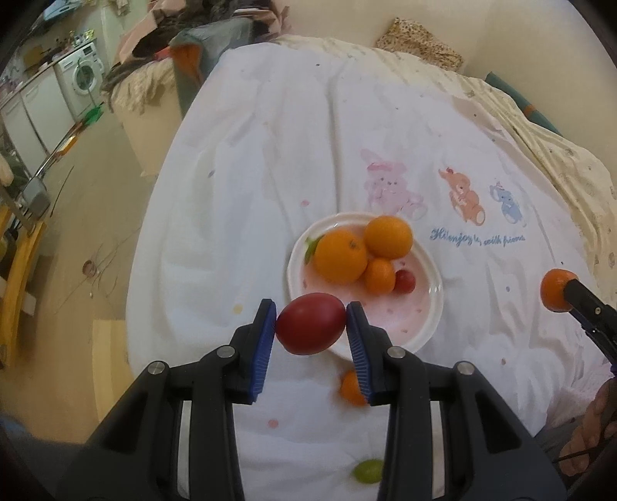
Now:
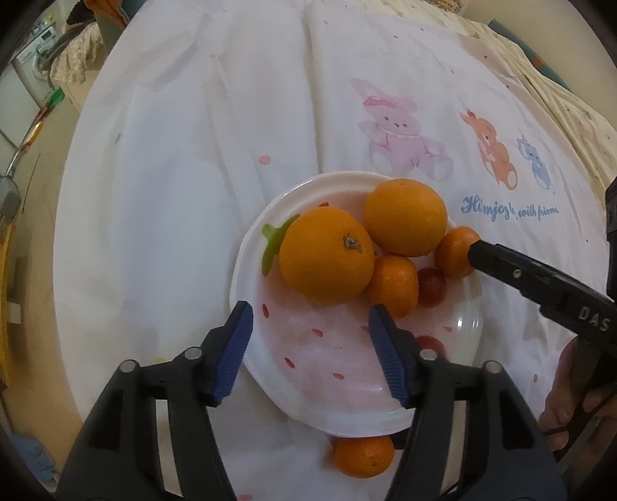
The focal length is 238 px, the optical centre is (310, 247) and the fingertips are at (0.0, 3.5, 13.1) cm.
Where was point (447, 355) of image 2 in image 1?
[418, 328]
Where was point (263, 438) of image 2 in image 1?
[295, 368]
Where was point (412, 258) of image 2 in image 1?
[392, 261]
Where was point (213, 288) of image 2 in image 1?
[275, 270]
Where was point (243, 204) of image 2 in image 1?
[294, 227]
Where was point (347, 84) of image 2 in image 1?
[357, 153]
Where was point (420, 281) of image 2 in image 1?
[397, 277]
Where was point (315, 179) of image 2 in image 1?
[335, 216]
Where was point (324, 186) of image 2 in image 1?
[340, 220]
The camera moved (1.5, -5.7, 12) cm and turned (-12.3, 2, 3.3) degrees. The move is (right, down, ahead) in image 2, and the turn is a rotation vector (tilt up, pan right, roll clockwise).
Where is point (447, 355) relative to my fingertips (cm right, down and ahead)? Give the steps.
Match in image 1: (418, 328)
Lens distortion: too large to triangulate
Estimated depth: about 15.5 cm
Right of the camera: about 11.2 cm
Down from the camera: about 8.8 cm
From the fingertips = (right, down, depth) - fingertips = (11.2, 8.8, 15.5) - (0.0, 3.5, 13.1) = (11.2, 5.3, 2.4) cm
If I closed now, would that point be between the fingertips? no
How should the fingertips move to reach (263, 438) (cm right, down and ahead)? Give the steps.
Match in image 1: (295, 368)
Lens distortion: too large to triangulate
Estimated depth: about 12.1 cm
Right of the camera: about -3.2 cm
Down from the camera: about 13.1 cm
From the fingertips = (right, down, depth) - fingertips = (-3.2, 13.1, 12.1) - (0.0, 3.5, 13.1) = (-3.2, 9.6, -1.0) cm
If I closed now, would that point be between the fingertips? no
